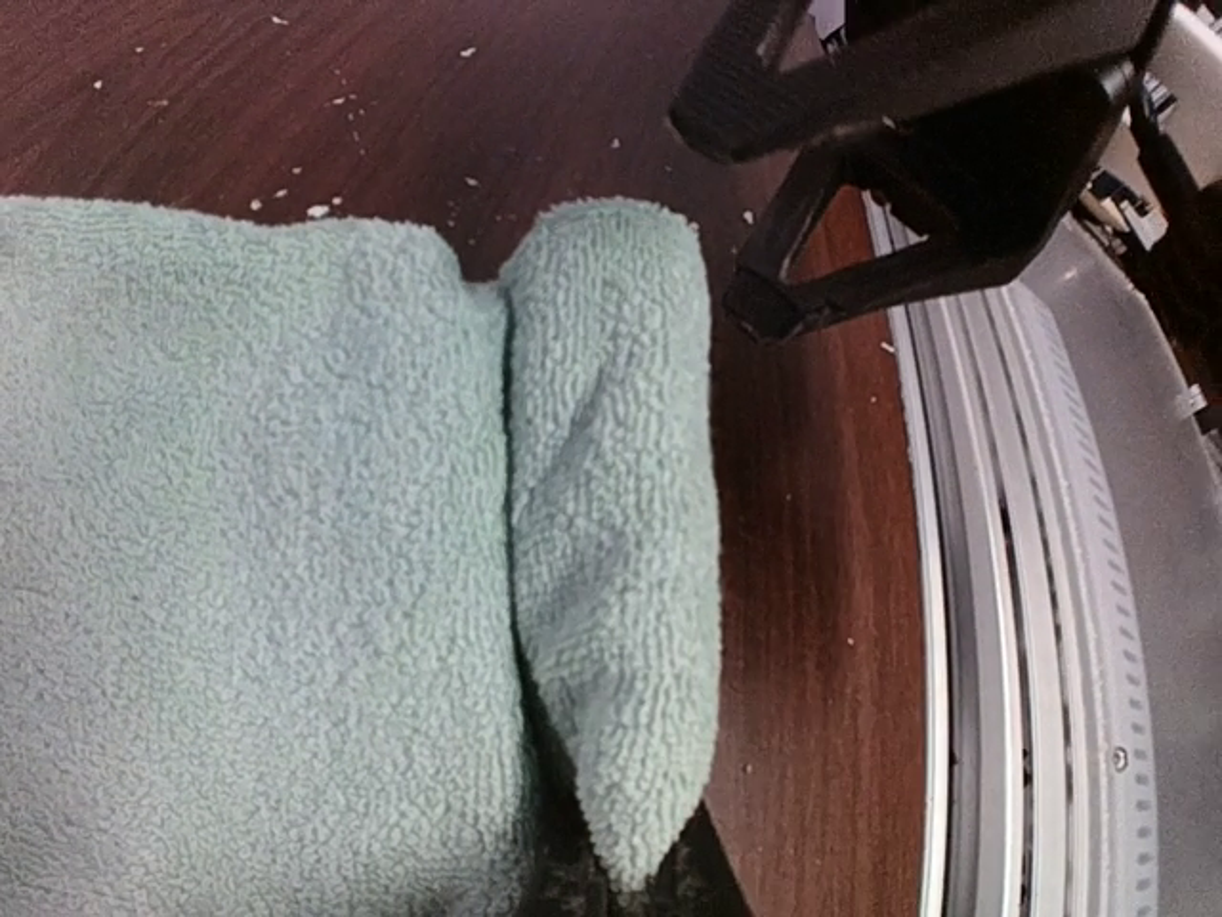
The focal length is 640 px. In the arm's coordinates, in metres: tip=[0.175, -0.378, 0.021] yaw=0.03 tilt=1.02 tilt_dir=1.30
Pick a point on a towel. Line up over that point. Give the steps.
Towel: pixel (346, 501)
Where the gripper would land: (598, 810)
Offset right in the image ≈ -0.051 m
Offset up in the image ≈ 0.041 m
Image right, in the arm's axes = (cos(yaw), sin(yaw)) = (cos(0.03), sin(0.03)) = (1.000, 0.030)
Image up, in the arm's axes = (-sin(yaw), cos(yaw)) = (-0.030, 1.000)
Move = offset right * image right + offset up * image up = -0.051 * (1.000, 0.030) + 0.041 * (-0.030, 1.000) = (-0.052, 0.039) m
Goal = tip + move = (0.175, -0.378) + (-0.052, 0.039) = (0.123, -0.339) m
Length of the move = sqrt((-0.052)^2 + 0.039^2) = 0.065 m
Lined up already (within 0.02 m)? 0.065 >= 0.02, so no
